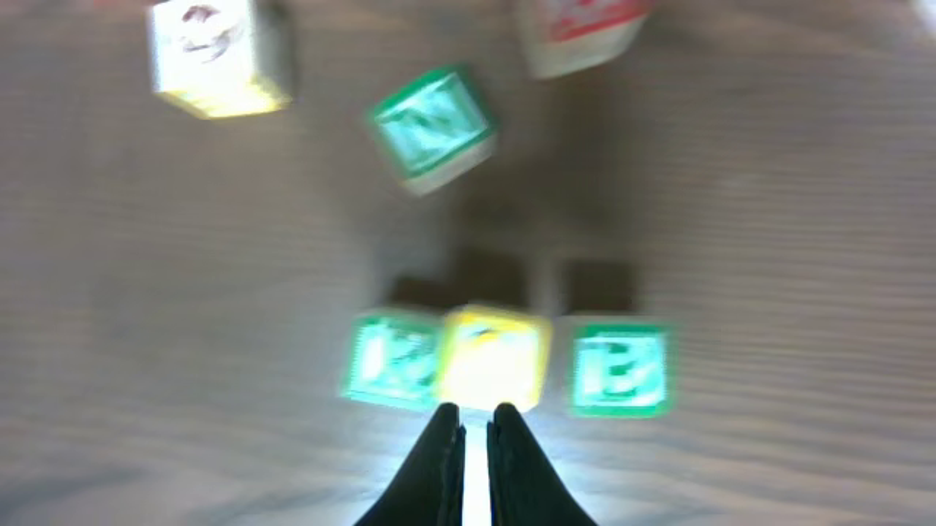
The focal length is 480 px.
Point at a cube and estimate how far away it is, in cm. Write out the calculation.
Location: (622, 351)
Endpoints: (622, 317), (622, 417)
Apparent span = 417 − 317 = 100 px
Physical span ≈ 3.2 cm
Depth = focal length × physical span / apparent span = 480 × 3.2 / 100 = 15.4 cm
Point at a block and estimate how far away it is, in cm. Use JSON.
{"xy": [430, 123], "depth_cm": 15.5}
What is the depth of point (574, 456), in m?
0.182
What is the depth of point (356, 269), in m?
0.185
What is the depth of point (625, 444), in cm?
18.2
